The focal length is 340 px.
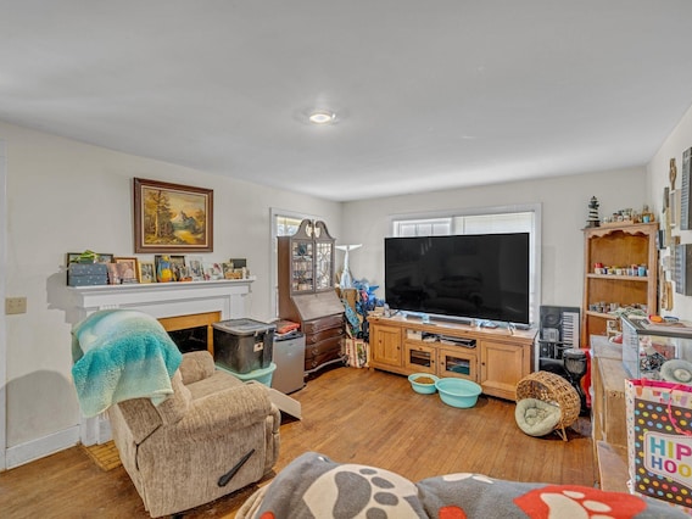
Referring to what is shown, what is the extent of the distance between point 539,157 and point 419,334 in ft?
7.25

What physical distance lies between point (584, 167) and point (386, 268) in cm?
233

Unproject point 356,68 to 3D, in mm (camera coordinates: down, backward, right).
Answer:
(-897, -1597, 46)

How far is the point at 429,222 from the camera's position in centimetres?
470

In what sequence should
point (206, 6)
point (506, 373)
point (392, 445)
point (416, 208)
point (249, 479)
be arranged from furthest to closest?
point (416, 208) → point (506, 373) → point (392, 445) → point (249, 479) → point (206, 6)

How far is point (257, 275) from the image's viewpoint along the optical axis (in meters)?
4.05

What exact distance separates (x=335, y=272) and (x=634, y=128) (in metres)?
3.59

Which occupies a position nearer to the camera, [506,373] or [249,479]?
[249,479]

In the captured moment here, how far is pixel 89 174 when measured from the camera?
262 centimetres

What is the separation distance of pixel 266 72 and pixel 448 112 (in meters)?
1.14

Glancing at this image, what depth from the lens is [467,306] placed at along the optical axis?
3.90 meters

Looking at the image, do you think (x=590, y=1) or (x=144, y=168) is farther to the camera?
(x=144, y=168)

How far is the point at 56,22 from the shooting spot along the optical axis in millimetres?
1235

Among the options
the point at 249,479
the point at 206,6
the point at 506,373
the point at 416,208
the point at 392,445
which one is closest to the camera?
the point at 206,6

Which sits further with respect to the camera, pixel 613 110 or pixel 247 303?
pixel 247 303

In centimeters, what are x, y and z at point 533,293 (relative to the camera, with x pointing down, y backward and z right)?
(38, -397, 212)

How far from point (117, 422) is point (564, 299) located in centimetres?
421

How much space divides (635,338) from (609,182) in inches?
94.7

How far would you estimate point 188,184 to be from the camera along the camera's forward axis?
332 centimetres

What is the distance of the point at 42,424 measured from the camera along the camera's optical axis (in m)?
2.38

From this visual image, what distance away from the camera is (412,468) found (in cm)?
240

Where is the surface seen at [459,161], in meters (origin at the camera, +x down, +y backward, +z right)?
(-0.91, -3.18, 1.04)

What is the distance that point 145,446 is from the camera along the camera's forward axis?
169cm
